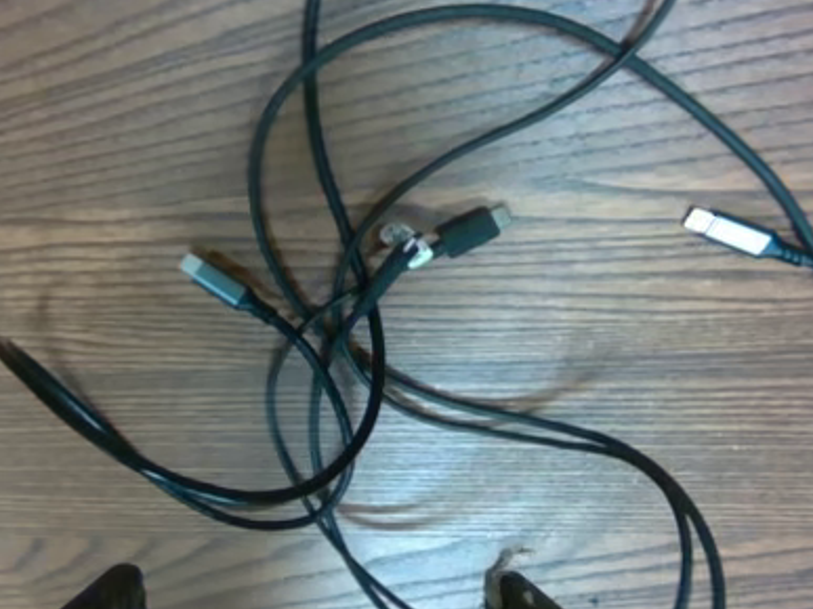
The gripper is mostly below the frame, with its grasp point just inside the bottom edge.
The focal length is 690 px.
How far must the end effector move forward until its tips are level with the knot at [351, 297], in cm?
19.4 cm.

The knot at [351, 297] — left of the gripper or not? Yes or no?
No.

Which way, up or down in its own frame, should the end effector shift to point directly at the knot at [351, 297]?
Down.

